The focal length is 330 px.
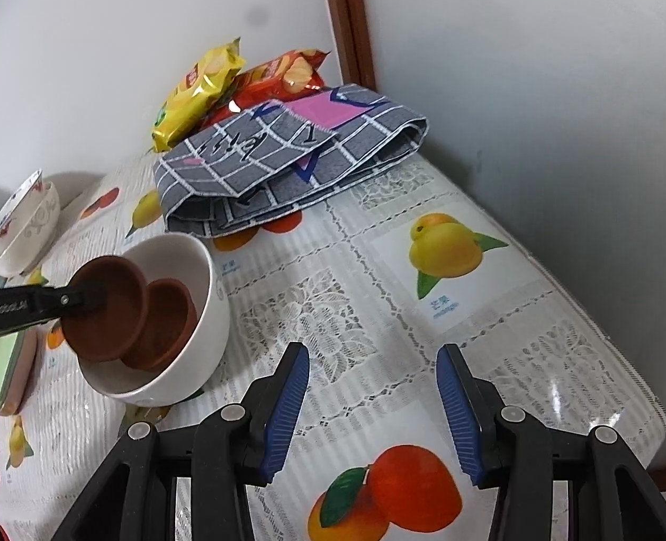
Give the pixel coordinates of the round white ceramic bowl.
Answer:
(192,331)

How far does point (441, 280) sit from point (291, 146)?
201 millimetres

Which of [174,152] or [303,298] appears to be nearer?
[303,298]

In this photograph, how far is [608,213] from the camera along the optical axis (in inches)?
8.86

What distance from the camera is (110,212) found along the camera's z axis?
15.06 inches

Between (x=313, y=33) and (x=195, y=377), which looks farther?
(x=313, y=33)

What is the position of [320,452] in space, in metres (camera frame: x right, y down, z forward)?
(-0.010, 0.100, 0.161)

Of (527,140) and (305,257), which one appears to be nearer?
(305,257)

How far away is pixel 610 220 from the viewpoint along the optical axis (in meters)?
0.225

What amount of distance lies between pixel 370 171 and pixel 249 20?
0.423 meters

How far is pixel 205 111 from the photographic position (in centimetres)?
39.9

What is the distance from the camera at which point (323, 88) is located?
1.213 feet

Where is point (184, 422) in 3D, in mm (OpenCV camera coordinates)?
(-102, 100, 185)

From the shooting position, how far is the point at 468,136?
38.9 cm

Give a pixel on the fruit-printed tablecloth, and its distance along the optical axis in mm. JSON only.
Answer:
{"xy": [499, 331], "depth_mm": 173}

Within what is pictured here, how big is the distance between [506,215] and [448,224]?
0.222 m

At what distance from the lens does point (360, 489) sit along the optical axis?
0.143 metres

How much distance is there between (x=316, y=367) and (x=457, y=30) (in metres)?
0.392

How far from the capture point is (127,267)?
0.186 m
